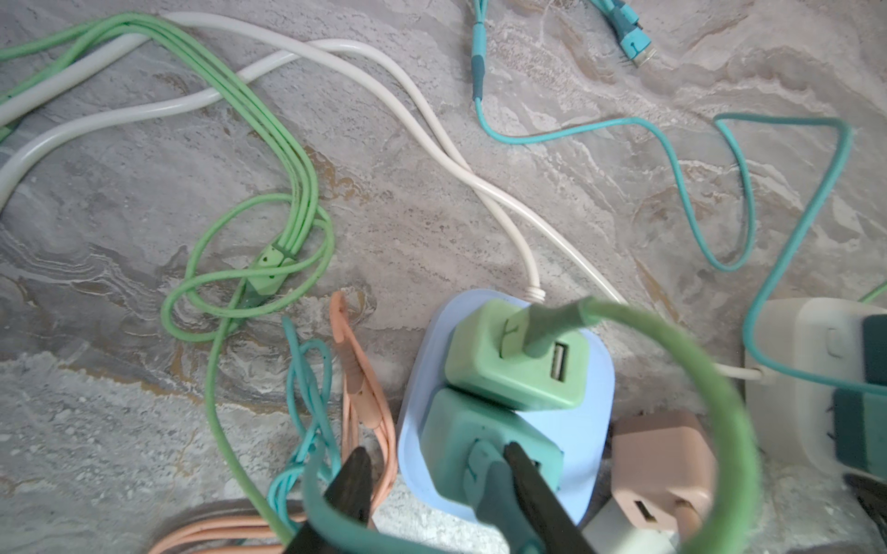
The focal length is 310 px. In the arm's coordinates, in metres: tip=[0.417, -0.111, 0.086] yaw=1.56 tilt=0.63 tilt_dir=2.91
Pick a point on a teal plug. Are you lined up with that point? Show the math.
Teal plug: at (456, 427)
Spot straight below the gripper: (428, 453)
Offset right in the picture ~ 0.008 m
Offset up in the picture ~ 0.009 m
Picture right, in the arm's axes = (cos(yaw), sin(yaw)) = (cos(1.56), sin(1.56)) = (0.011, 1.000)
Picture up, in the arm's axes = (-sin(yaw), cos(yaw)) = (-1.000, 0.011)
Move = offset right * picture right + offset up * picture up = 0.008 * (0.011, 1.000) + 0.009 * (-1.000, 0.011) = (-0.009, 0.008) m
Target = tip + move = (0.417, -0.111) + (-0.009, 0.008) = (0.408, -0.103) m
Distance to move = sqrt((-0.009)**2 + 0.008**2) = 0.012 m
Lined up (within 0.02 m)? 0.012 < 0.02, so yes
